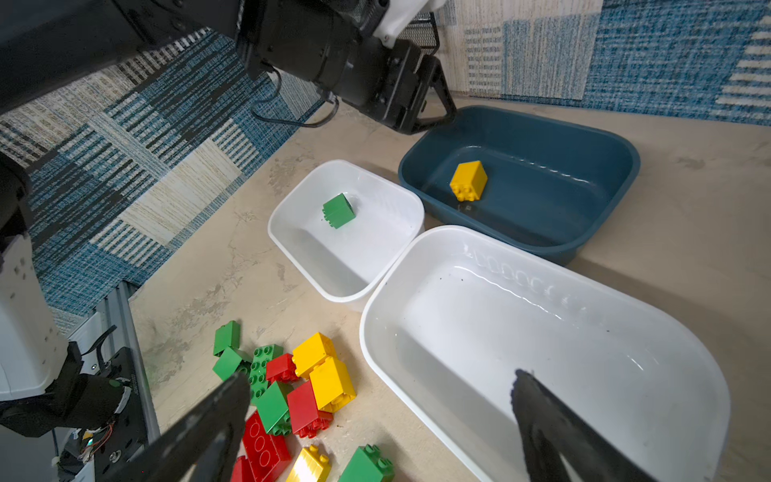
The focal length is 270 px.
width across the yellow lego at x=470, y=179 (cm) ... 5.4
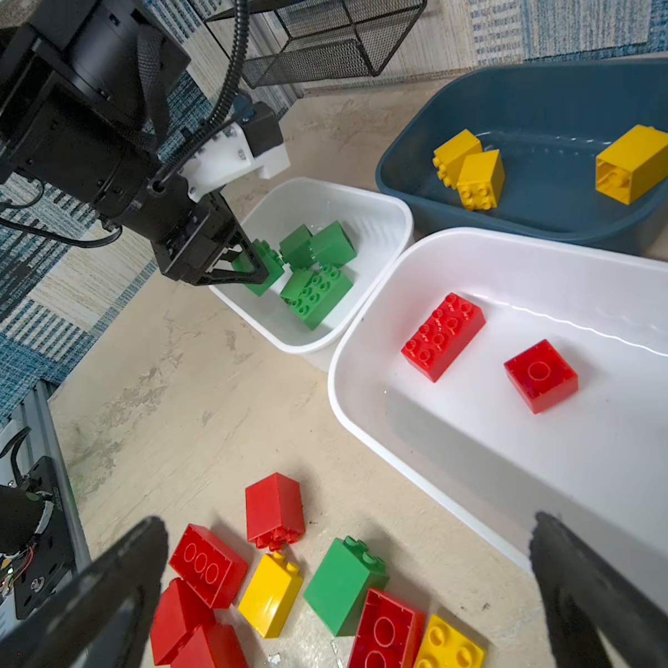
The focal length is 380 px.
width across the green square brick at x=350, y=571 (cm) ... 3.5
